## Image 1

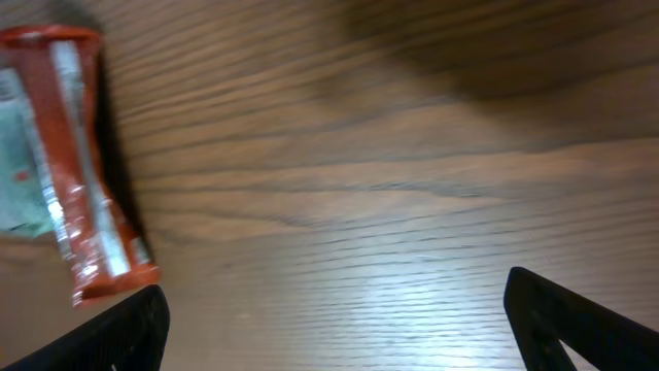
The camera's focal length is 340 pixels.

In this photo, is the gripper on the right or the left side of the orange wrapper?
right
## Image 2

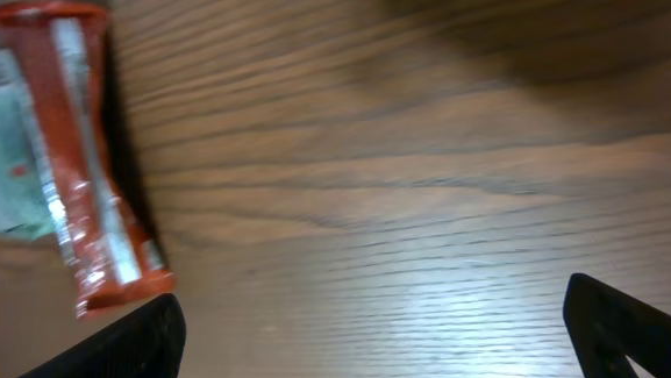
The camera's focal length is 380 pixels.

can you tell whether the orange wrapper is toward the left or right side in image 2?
left
